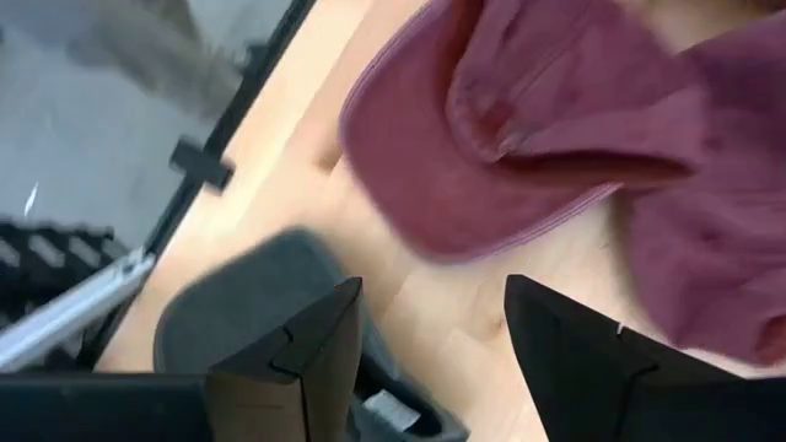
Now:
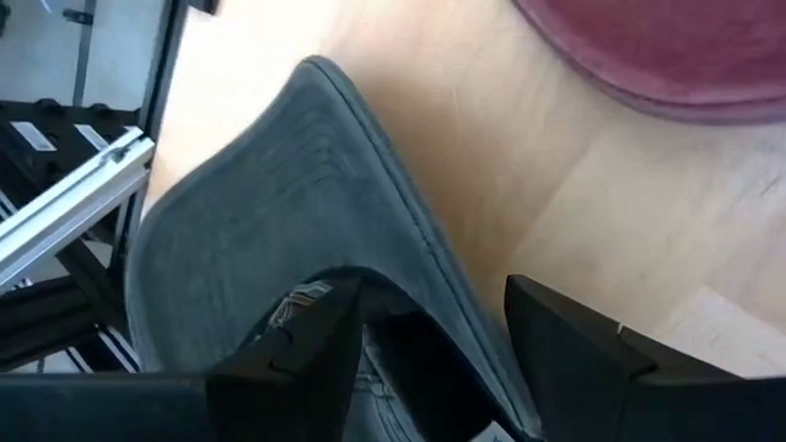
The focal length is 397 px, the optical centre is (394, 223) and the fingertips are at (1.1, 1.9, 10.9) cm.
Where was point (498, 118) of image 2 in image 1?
[376, 255]
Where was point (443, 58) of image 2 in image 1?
[353, 227]
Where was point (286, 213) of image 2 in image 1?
[269, 299]
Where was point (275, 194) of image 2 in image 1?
[263, 290]
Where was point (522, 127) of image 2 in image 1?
[385, 258]
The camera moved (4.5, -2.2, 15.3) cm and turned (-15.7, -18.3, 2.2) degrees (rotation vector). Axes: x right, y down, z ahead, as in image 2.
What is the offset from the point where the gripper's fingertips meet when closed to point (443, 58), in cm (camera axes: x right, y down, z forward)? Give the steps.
Match in image 1: (353, 227)
Lens distortion: small
With the camera's turn undone = (353, 227) rotated by (15.7, 18.3, -2.2) degrees = (481, 113)
Disparity in y = 113 - 58 = 55 px
Pixels from centre = 113 - 223 = -110 px
Depth = (focal length * move down - pixels from centre * move ahead) / disparity = (397 * (-2.2) - (-110) * 15.3) / 55 = (-873.4 - (-1683)) / 55 = 809.6 / 55 = 14.7 cm
Right of the camera = (x - centre x) * depth / focal length = (443 - 394) * 14.7 / 397 = 1.8 cm
Down from the camera = (y - centre y) * depth / focal length = (58 - 223) * 14.7 / 397 = -6.1 cm
Offset = (right, down, depth) - fingertips = (1.8, -6.1, 14.7) - (1.1, 1.9, 10.9) = (0.7, -8.0, 3.8) cm
Would closing now pinch that exact spot? no
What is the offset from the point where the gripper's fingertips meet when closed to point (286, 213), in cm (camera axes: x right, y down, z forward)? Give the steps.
Match in image 1: (269, 299)
Lens distortion: small
With the camera's turn undone = (269, 299) rotated by (15.7, 18.3, -2.2) degrees = (402, 189)
Disparity in x = 402 - 286 = 116 px
Pixels from centre = 402 - 394 = 8 px
Depth = (focal length * move right - pixels from centre * move ahead) / disparity = (397 * 4.5 - 8 * 15.3) / 116 = (1786.5 - 122.4) / 116 = 1664.1 / 116 = 14.3 cm
Right of the camera = (x - centre x) * depth / focal length = (286 - 394) * 14.3 / 397 = -3.9 cm
Down from the camera = (y - centre y) * depth / focal length = (213 - 223) * 14.3 / 397 = -0.4 cm
Offset = (right, down, depth) - fingertips = (-3.9, -0.4, 14.3) - (1.1, 1.9, 10.9) = (-5.0, -2.3, 3.4) cm
Would closing now pinch that exact spot? no
